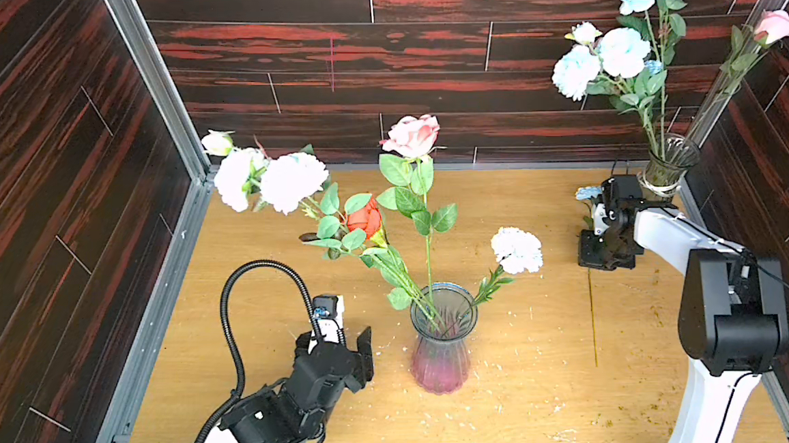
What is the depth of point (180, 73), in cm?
105.1
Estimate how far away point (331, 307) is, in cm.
69.6
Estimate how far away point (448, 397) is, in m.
0.87
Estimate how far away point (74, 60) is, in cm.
81.3
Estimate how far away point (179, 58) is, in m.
1.01
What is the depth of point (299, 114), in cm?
113.1
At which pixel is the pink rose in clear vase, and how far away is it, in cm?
(770, 26), 86.4 cm
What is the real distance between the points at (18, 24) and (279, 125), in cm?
51.1
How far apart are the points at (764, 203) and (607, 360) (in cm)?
43.5
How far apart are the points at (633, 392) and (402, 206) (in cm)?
53.9
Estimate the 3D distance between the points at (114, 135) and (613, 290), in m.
1.00
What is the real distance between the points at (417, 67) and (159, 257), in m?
0.69
